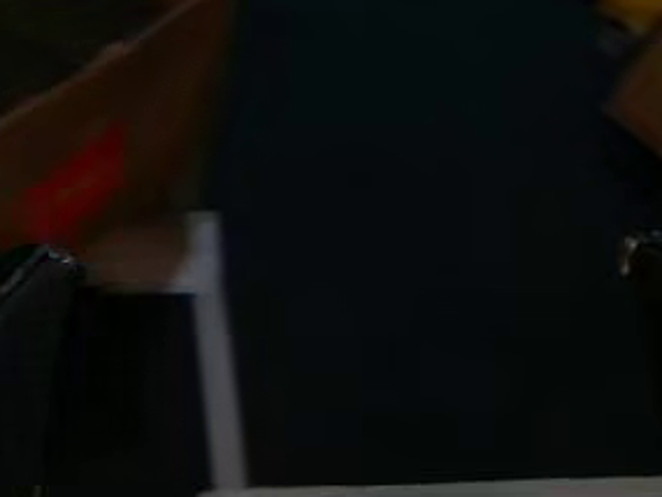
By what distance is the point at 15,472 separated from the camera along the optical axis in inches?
3.46

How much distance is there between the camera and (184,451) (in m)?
0.951

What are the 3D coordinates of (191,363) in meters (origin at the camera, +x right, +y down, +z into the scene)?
(-0.147, 0.120, 1.024)

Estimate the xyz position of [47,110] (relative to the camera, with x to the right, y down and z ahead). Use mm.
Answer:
(-145, -71, 478)

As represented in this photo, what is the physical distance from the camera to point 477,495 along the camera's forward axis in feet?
3.231

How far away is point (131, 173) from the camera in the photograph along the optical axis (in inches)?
23.92

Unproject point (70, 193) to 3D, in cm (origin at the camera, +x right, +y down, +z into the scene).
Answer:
(-15.1, -3.2, 54.7)

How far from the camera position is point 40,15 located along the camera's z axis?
1.974 feet

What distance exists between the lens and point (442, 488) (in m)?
0.982

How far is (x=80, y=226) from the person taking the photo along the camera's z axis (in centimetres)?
58.0

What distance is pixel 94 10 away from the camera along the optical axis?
608mm

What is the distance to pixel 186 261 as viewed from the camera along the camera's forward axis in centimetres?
112.4
